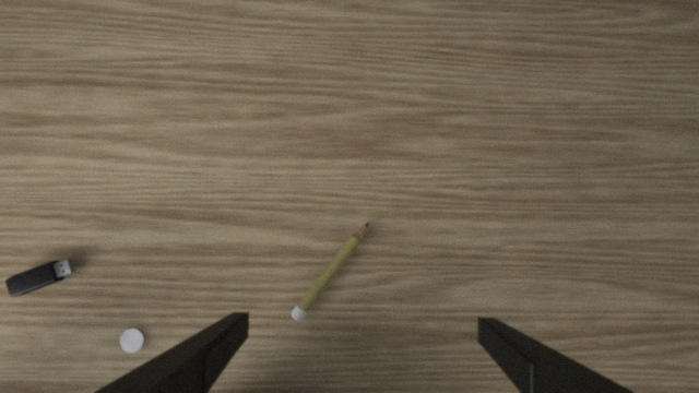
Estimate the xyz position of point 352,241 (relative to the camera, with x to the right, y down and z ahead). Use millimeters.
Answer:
(2, 38, 237)

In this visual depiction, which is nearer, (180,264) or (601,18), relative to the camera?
(180,264)

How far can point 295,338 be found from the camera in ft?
0.790

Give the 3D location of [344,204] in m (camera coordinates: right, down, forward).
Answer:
(-0.004, 0.007, 0.249)

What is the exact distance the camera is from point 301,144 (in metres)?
0.252

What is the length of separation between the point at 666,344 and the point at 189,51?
0.494 metres

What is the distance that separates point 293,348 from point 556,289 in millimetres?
234

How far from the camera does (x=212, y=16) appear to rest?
258mm

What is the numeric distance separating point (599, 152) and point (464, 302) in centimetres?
18.3

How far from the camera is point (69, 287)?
240 millimetres

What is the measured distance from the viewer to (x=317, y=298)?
0.236 meters

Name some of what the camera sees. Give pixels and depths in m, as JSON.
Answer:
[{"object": "pen", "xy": [328, 274], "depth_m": 0.235}, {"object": "coin", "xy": [132, 340], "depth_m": 0.236}, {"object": "plug", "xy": [39, 277], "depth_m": 0.232}]

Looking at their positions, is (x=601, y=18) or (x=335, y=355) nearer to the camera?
(x=335, y=355)

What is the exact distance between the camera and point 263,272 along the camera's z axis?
244 millimetres

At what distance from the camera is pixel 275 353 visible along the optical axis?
9.44 inches

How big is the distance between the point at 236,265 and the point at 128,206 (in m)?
0.107

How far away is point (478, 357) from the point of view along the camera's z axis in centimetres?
24.2
